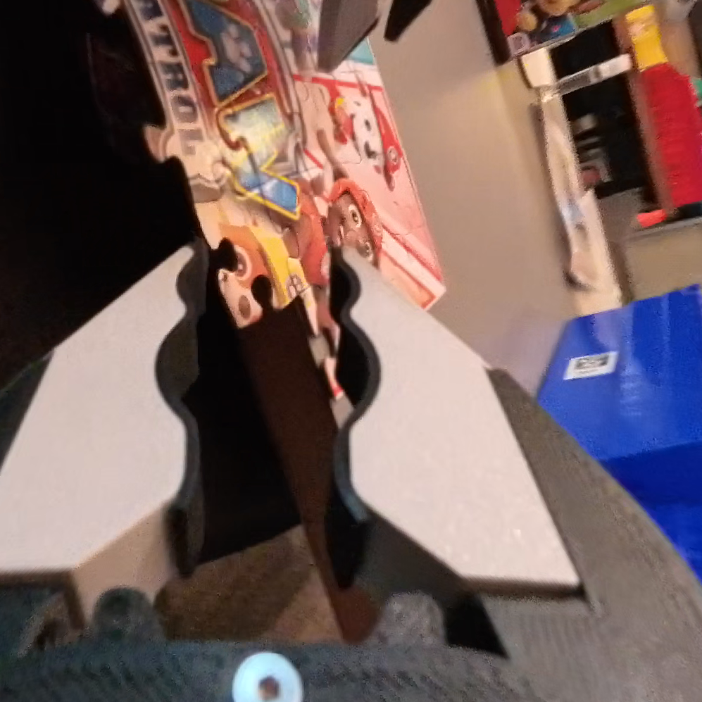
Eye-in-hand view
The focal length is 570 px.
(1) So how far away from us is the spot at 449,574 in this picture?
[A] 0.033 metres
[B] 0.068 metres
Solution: B
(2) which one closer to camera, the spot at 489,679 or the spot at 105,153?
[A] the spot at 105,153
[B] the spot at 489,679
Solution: B
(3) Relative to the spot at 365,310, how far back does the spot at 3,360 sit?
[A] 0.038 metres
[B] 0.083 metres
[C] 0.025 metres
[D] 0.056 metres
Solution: D
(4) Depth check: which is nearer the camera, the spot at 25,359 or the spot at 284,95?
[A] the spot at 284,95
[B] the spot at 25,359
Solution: B
